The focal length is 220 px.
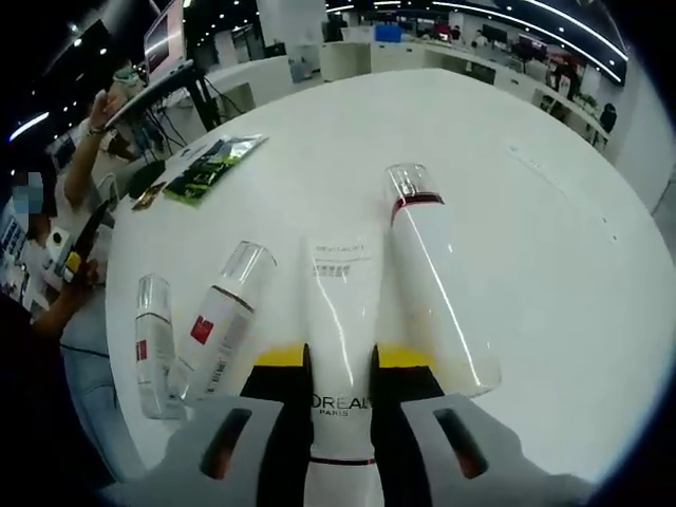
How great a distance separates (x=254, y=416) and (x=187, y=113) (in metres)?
1.886

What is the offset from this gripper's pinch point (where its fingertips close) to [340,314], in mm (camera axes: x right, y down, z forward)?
(-12, -15, 6)

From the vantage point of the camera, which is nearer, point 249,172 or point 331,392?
point 331,392

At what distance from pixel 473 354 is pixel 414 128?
0.309 m

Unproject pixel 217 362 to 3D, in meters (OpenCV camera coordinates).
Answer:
(-0.075, 0.069, 0.107)

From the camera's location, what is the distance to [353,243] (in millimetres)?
167

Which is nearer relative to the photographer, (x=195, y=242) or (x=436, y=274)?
(x=436, y=274)

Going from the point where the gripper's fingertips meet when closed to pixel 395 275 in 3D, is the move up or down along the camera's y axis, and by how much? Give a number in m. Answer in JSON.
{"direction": "up", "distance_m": 0.037}

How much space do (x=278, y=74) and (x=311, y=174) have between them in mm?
1923

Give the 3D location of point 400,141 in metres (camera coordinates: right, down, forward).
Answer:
(0.077, -0.142, 0.263)

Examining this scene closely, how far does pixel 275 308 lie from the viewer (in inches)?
5.81

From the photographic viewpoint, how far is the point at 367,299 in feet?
0.457

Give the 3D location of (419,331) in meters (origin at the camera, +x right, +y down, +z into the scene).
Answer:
(0.041, 0.044, 0.108)

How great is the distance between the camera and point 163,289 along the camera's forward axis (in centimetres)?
14.9

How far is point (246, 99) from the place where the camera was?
1500 mm

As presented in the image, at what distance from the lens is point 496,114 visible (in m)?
0.344

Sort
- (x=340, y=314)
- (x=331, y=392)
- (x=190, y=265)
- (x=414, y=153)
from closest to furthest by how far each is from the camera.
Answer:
(x=331, y=392) → (x=340, y=314) → (x=190, y=265) → (x=414, y=153)

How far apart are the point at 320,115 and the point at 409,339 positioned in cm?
36.9

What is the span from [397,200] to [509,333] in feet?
0.413

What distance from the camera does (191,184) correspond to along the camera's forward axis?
0.839 ft

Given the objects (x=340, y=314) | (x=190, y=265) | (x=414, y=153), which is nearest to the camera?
(x=340, y=314)

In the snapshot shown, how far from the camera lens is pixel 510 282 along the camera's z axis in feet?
0.450

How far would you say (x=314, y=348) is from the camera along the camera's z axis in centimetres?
12.1

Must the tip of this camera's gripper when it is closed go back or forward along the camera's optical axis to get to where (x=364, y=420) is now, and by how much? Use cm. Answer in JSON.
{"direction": "back", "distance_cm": 3.2}

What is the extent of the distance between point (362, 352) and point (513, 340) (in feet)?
0.355

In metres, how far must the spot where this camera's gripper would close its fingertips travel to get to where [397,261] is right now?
0.056

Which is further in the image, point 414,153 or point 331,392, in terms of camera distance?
point 414,153
